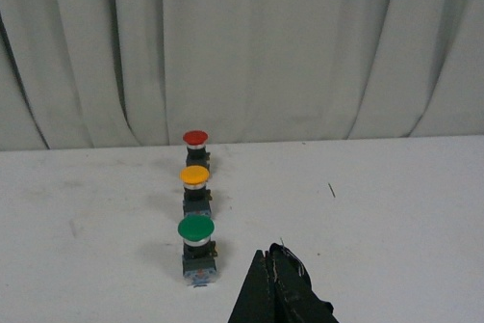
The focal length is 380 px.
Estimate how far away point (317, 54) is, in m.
0.615
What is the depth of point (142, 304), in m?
0.416
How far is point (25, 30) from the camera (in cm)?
58.3
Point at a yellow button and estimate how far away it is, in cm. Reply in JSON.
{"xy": [194, 182], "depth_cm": 48.4}
